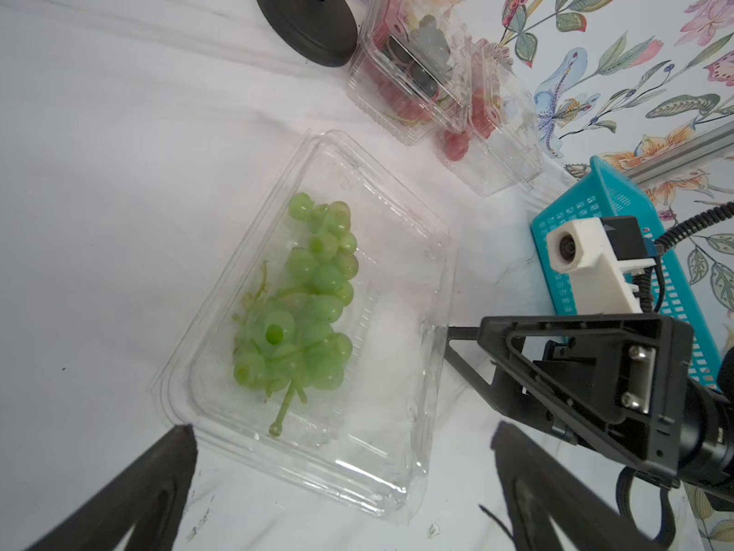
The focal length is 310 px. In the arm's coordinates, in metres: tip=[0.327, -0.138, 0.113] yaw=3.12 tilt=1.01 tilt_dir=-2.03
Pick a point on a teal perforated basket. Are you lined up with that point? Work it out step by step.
Teal perforated basket: pixel (605, 193)
Going straight down, the gripper lands at: (244, 429)
Offset right in the image ≈ 0.365 m
Offset up in the image ≈ 0.226 m
Image right, in the arm's axes = (cos(yaw), sin(yaw)) = (cos(3.12), sin(3.12)) = (-1.000, 0.022)
Image up, in the arm's axes = (-sin(yaw), cos(yaw)) = (-0.022, -1.000)
Move = offset right × image right + offset up × image up = 0.365 × (-1.000, 0.022) + 0.226 × (-0.022, -1.000) = (-0.370, -0.218) m
Goal = tip + move = (0.327, -0.138) + (-0.370, -0.218) = (-0.043, -0.356) m
Length of the move = √((-0.370)² + (-0.218)²) = 0.429 m
Lined up (within 0.02 m)? 0.429 ≥ 0.02, so no
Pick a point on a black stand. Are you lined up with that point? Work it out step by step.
Black stand: pixel (314, 25)
Going straight down, the gripper lands at: (244, 429)
Offset right in the image ≈ 0.019 m
Offset up in the image ≈ 0.323 m
Image right, in the arm's axes = (cos(yaw), sin(yaw)) = (cos(3.12), sin(3.12)) = (-1.000, 0.022)
Image up, in the arm's axes = (-sin(yaw), cos(yaw)) = (-0.022, -1.000)
Move = offset right × image right + offset up × image up = 0.019 × (-1.000, 0.022) + 0.323 × (-0.022, -1.000) = (-0.026, -0.323) m
Goal = tip + move = (0.327, -0.138) + (-0.026, -0.323) = (0.301, -0.461) m
Length of the move = √((-0.026)² + (-0.323)²) = 0.324 m
Lined up (within 0.02 m)? 0.324 ≥ 0.02, so no
